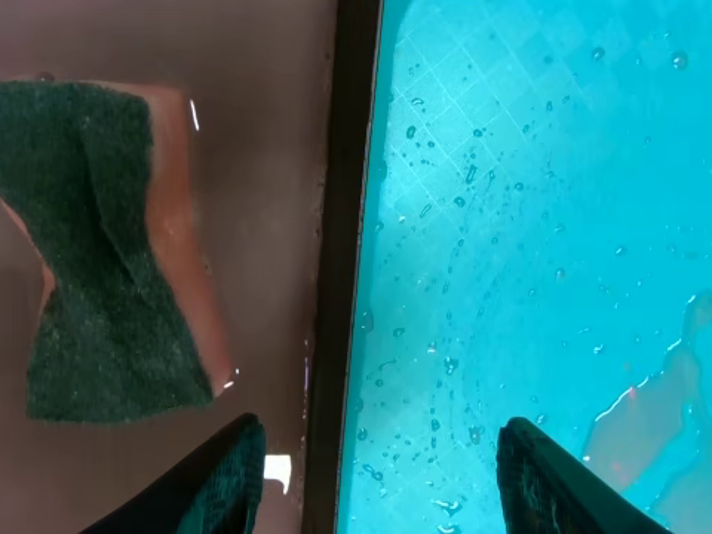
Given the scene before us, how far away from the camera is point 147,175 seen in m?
0.13

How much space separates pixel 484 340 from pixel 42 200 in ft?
0.46

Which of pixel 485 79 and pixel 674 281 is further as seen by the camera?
pixel 674 281

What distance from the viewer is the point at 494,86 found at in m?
0.16

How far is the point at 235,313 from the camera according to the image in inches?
6.36

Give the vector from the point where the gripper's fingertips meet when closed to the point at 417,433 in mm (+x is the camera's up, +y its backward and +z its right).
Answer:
(-29, -85, 19)

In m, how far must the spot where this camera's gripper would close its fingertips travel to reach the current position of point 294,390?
0.08

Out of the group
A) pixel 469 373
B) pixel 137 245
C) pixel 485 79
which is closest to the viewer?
pixel 137 245

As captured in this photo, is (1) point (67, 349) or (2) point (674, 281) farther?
(2) point (674, 281)

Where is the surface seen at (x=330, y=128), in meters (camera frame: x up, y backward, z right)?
(0.044, -0.153, -0.008)

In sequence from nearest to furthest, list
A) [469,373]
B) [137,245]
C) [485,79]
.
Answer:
[137,245] < [485,79] < [469,373]

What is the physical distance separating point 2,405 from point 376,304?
125mm

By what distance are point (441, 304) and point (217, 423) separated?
8.8 centimetres

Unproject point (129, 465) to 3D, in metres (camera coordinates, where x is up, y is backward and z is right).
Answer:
(-0.068, -0.169, -0.078)

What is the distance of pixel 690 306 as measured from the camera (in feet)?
0.59

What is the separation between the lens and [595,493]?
0.205 feet

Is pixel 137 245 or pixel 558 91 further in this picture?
pixel 558 91

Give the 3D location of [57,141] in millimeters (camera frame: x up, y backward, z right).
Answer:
(30, -118, -71)

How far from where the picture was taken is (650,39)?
0.16m

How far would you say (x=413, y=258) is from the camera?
0.17m

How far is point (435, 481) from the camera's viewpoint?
0.610ft

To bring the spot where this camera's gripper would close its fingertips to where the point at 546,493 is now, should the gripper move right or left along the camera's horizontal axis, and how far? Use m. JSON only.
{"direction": "right", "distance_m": 0.024}

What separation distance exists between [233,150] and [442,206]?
2.75 inches

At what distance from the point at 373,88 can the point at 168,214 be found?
7.3cm

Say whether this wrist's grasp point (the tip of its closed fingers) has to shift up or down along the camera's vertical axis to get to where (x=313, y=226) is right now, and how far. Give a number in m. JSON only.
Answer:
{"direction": "up", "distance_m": 0.047}

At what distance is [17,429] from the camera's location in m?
0.16

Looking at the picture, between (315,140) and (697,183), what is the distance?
0.14 m
